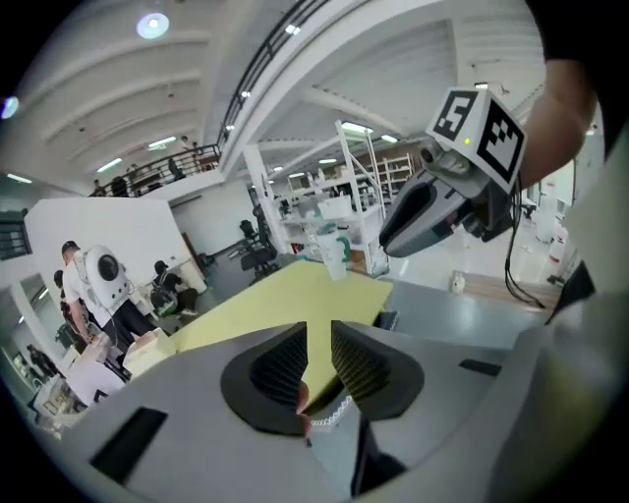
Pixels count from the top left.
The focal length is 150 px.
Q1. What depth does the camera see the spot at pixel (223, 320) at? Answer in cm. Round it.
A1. I'd estimate 57 centimeters.

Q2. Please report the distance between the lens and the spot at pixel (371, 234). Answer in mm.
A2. The spot at pixel (371, 234) sits about 1869 millimeters away.

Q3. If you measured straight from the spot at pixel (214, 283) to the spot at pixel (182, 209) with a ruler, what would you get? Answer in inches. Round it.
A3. Roughly 133 inches.

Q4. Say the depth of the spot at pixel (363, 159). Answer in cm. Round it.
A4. Maybe 561 centimeters.

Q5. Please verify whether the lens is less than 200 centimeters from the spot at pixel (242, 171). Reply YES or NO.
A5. NO

